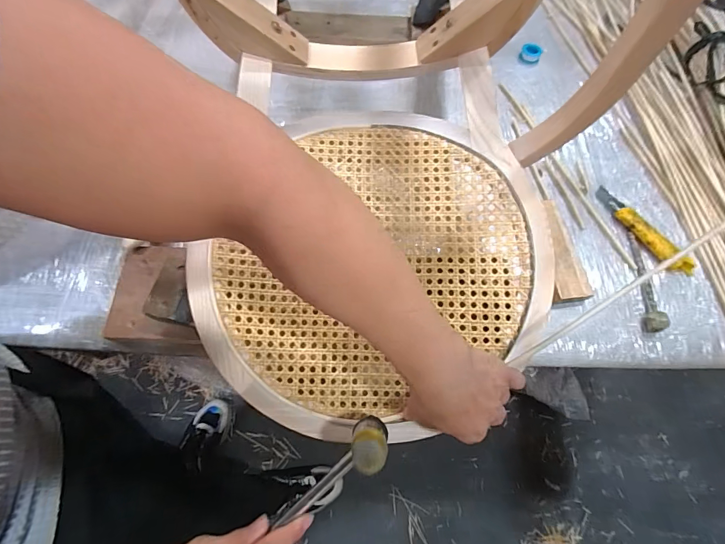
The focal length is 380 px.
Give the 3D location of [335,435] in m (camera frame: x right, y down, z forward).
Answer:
(-0.033, 0.199, 0.467)

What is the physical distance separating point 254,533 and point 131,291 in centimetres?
33.9

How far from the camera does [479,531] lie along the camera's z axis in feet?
3.589

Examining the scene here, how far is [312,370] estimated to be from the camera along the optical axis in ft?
1.556

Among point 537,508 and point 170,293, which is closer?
point 170,293

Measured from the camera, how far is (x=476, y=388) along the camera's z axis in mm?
356

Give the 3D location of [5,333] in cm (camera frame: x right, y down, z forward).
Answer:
(-47.7, 8.2, 51.3)

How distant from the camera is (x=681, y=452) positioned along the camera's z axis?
46.30 inches

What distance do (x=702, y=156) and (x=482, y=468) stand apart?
0.944m

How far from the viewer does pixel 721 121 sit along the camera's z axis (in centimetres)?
64.9

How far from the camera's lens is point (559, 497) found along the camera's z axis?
1122 mm

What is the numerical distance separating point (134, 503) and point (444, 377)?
511mm

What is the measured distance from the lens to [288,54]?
0.547 metres

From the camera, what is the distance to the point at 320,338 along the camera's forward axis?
1.573 feet

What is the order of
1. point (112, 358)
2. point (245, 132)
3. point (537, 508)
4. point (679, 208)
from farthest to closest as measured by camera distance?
point (112, 358)
point (537, 508)
point (679, 208)
point (245, 132)

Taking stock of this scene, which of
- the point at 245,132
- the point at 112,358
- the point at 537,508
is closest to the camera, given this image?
the point at 245,132

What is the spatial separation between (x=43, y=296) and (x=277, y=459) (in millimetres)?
823

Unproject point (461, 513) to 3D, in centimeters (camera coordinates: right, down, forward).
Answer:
(28.3, 69.1, 110.0)

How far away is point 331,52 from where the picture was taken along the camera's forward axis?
58.2 centimetres

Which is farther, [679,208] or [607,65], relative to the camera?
[679,208]

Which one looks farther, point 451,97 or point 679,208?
point 451,97

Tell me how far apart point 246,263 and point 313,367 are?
15.5 cm

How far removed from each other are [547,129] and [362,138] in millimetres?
241
